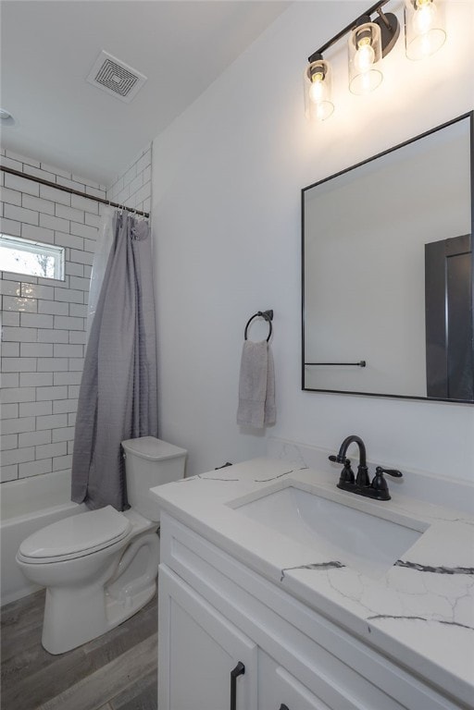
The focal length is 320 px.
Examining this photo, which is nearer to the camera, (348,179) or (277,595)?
(277,595)

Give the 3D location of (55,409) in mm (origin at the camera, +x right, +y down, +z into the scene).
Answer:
(-1347, 401, 2402)

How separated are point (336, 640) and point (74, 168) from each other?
3092 mm

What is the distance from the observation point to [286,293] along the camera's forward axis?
131 cm

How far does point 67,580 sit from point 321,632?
1.25 m

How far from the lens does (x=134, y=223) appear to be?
209 cm

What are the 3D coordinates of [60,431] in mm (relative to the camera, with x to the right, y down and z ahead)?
(-1315, 570, 2420)

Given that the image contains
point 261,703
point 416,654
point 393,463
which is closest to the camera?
point 416,654

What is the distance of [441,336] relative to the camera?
901 mm

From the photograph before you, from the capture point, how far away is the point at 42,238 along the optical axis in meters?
2.36

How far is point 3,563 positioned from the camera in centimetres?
166

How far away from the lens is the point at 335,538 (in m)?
0.90

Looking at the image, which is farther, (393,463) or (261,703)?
(393,463)

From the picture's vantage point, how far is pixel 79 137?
7.06 feet

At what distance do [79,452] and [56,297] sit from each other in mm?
1190

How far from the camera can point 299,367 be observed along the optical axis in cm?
125

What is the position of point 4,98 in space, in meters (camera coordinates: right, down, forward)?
(-1.30, -1.44, 1.82)

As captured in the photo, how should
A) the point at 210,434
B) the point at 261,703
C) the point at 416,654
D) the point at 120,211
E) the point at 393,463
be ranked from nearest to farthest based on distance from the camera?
the point at 416,654 → the point at 261,703 → the point at 393,463 → the point at 210,434 → the point at 120,211

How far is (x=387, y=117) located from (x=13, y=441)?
2.68 meters

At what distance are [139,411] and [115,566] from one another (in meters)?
0.79

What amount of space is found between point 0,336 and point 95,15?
6.02ft

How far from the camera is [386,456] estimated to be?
0.99 m

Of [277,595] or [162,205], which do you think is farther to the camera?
[162,205]
